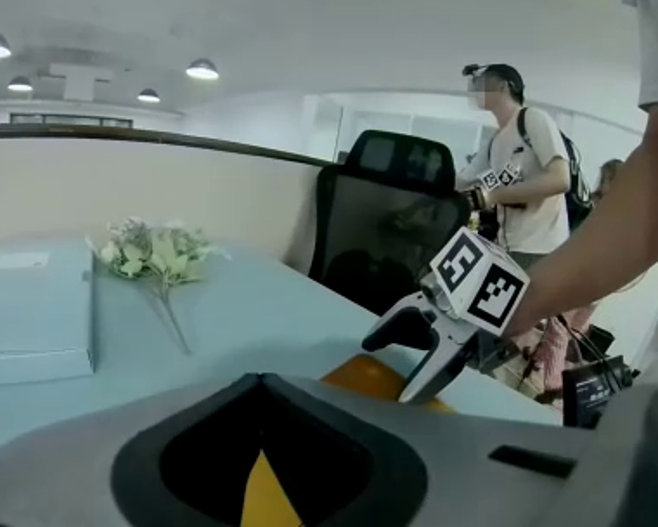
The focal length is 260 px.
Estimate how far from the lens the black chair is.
0.909 m
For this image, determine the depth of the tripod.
I can't spot any tripod.
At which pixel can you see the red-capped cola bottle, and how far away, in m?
I can't find the red-capped cola bottle in this picture.
